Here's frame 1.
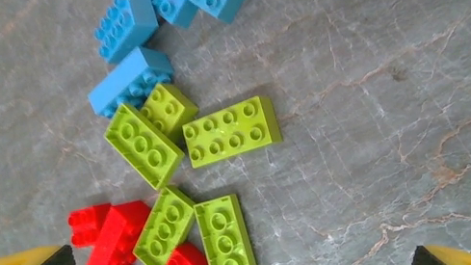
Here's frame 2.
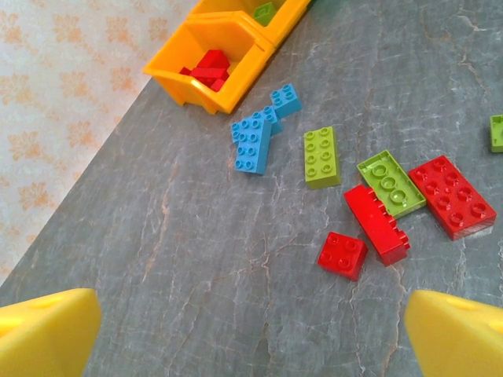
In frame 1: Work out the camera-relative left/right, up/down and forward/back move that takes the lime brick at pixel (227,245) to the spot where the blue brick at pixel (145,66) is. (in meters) 0.059 meters to the left, 0.126 meters up, 0.007 meters forward
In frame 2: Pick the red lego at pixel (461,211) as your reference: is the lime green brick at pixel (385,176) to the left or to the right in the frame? left
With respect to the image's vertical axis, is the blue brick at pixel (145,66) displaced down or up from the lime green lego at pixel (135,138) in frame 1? up
